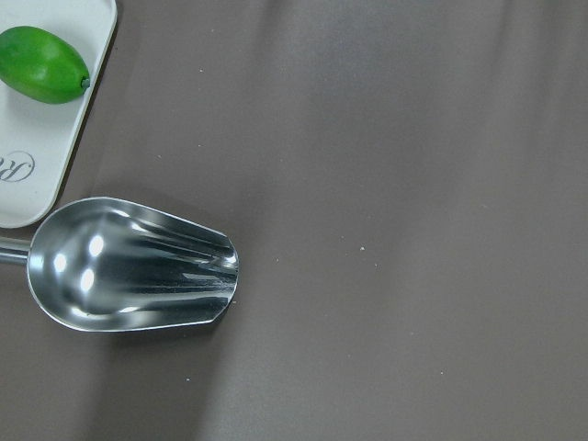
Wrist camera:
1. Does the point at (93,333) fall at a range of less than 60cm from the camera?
Yes
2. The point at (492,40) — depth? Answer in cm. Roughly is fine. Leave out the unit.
37
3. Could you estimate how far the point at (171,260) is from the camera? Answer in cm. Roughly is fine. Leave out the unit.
34
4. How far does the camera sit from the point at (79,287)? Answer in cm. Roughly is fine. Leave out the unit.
32
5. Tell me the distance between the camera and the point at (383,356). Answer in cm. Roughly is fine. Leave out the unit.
35
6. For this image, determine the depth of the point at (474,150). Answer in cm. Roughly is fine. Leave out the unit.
36
